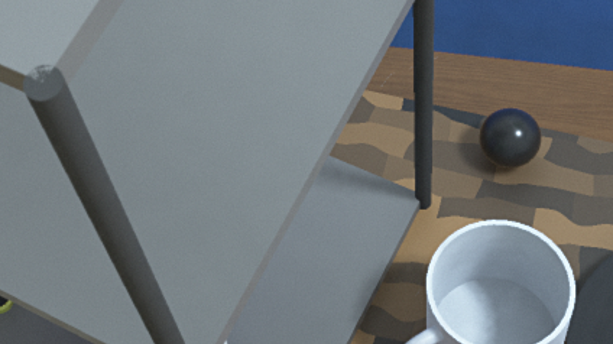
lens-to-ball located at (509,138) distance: 92 cm.
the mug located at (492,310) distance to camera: 90 cm.
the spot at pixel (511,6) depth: 135 cm.
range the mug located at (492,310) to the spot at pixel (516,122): 13 cm.
